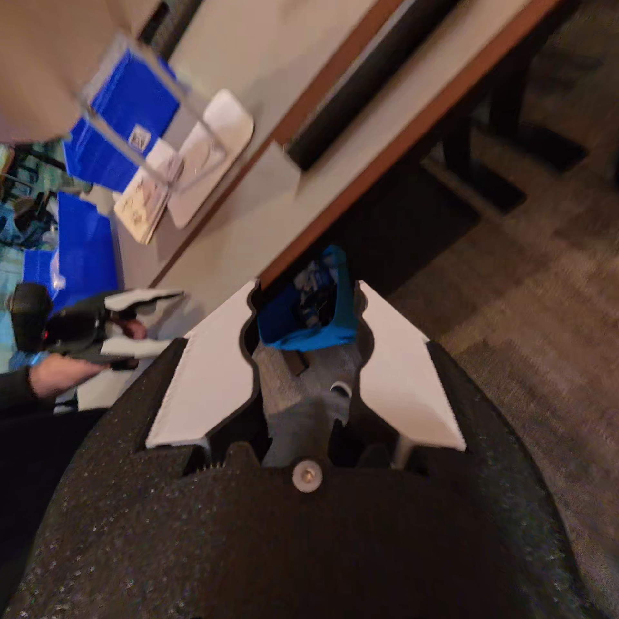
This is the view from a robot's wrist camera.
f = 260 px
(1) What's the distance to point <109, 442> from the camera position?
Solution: 6.0 cm
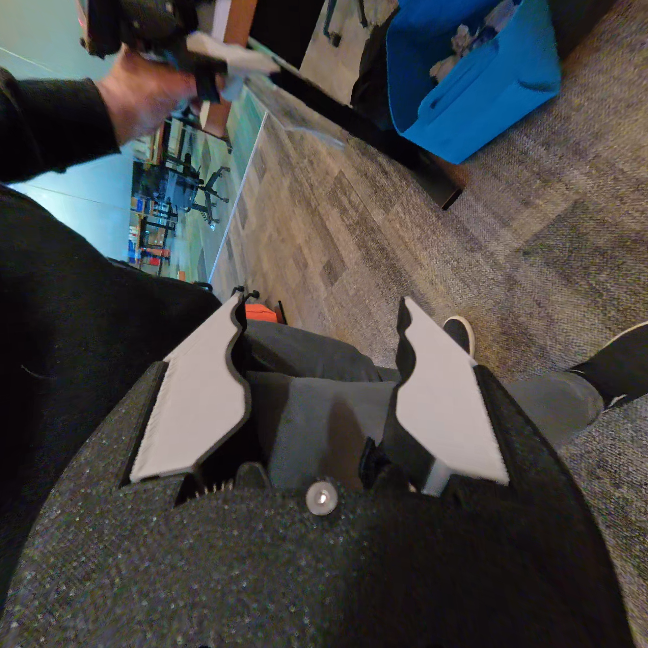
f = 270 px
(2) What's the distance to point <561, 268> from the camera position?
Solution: 69.1 cm
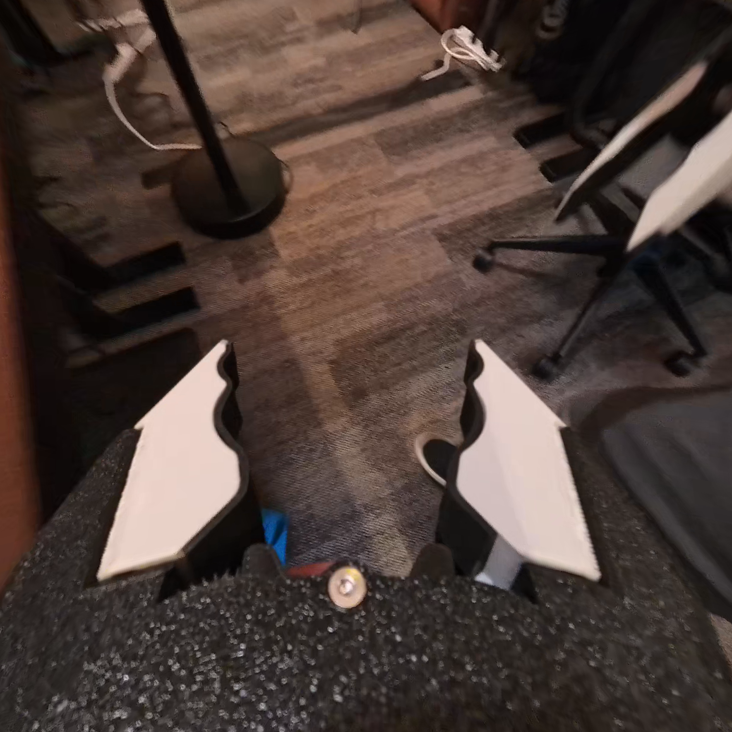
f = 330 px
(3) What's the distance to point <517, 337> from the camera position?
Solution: 102.3 cm
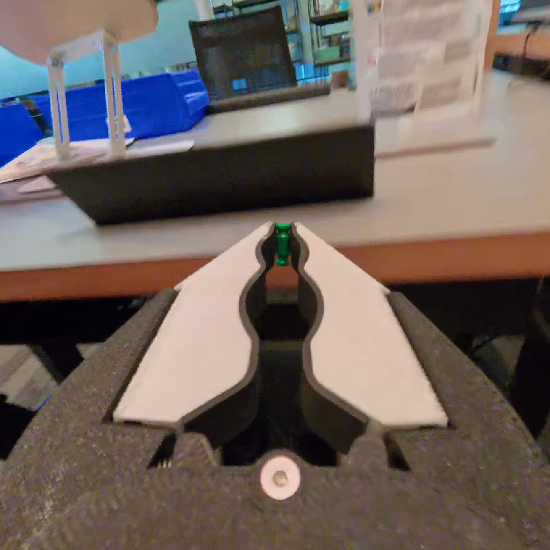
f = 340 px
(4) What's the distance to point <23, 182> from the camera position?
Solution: 53.5 cm
